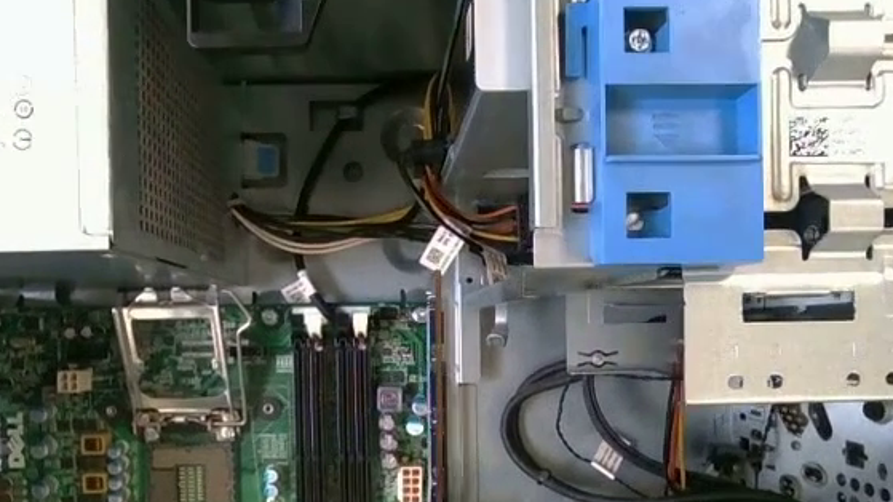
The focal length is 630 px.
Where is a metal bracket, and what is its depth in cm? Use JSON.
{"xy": [218, 411], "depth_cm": 29.7}
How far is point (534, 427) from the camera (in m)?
0.320
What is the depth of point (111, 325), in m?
0.299
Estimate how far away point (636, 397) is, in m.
0.316
